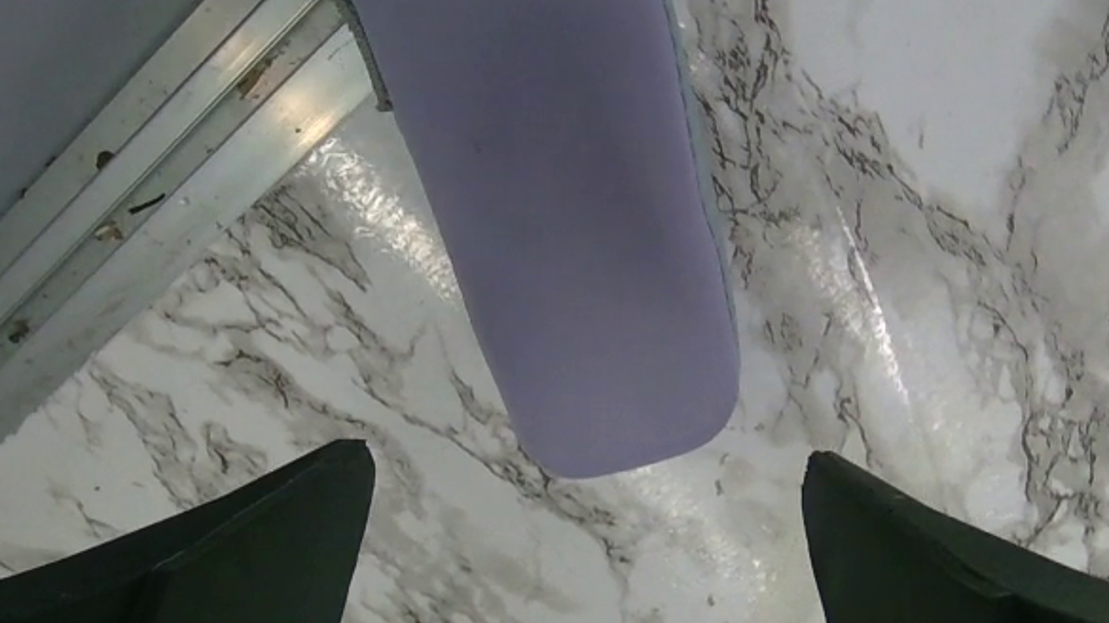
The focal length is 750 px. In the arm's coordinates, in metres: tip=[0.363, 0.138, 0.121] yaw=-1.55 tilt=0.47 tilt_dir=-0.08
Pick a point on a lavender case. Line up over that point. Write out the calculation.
Lavender case: pixel (569, 195)
Where the gripper would land: (578, 371)
Offset right in the image ≈ -0.001 m
Offset up in the image ≈ 0.046 m
Image right, in the arm's axes = (cos(yaw), sin(yaw)) = (cos(-1.55), sin(-1.55)) = (0.021, -1.000)
Image up, in the arm's axes = (-sin(yaw), cos(yaw)) = (1.000, 0.021)
Move = offset right × image right + offset up × image up = -0.001 × (0.021, -1.000) + 0.046 × (1.000, 0.021) = (0.046, 0.002) m
New position = tip + move = (0.363, 0.138) + (0.046, 0.002) = (0.409, 0.140) m
Distance to move = √(0.046² + 0.002²) = 0.046 m
Already lined up (within 0.02 m)? 0.046 ≥ 0.02, so no
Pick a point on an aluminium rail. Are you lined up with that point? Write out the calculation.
Aluminium rail: pixel (152, 195)
Where the gripper would land: (578, 371)
Offset right in the image ≈ -0.138 m
Offset up in the image ≈ 0.036 m
Image right, in the arm's axes = (cos(yaw), sin(yaw)) = (cos(-1.55), sin(-1.55)) = (0.021, -1.000)
Image up, in the arm's axes = (-sin(yaw), cos(yaw)) = (1.000, 0.021)
Move = offset right × image right + offset up × image up = -0.138 × (0.021, -1.000) + 0.036 × (1.000, 0.021) = (0.033, 0.139) m
New position = tip + move = (0.363, 0.138) + (0.033, 0.139) = (0.396, 0.277) m
Distance to move = √(0.033² + 0.139²) = 0.143 m
Lined up (within 0.02 m)? 0.143 ≥ 0.02, so no
